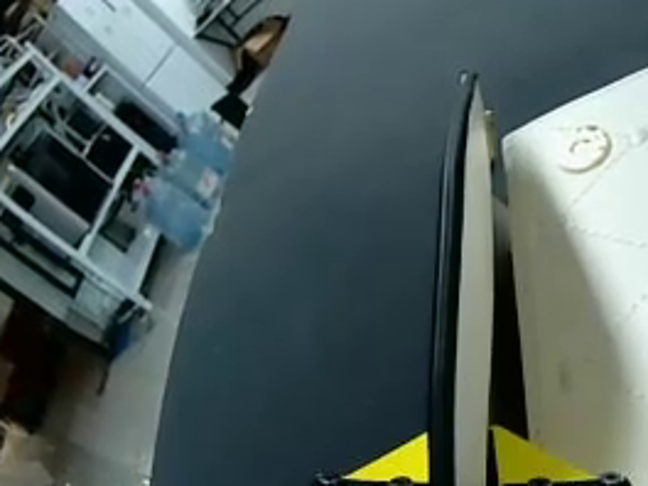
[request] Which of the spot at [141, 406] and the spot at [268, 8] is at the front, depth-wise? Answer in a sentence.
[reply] Of the spot at [141, 406] and the spot at [268, 8], the camera is closer to the spot at [141, 406].
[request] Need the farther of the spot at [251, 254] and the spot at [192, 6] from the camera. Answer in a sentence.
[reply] Measured from the camera, the farther of the spot at [251, 254] and the spot at [192, 6] is the spot at [192, 6].
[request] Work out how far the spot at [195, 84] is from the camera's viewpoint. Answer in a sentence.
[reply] The camera's distance to the spot at [195, 84] comes out to 4.67 m.
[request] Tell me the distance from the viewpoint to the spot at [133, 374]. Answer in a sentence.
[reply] The camera sees the spot at [133, 374] at a depth of 3.12 m.
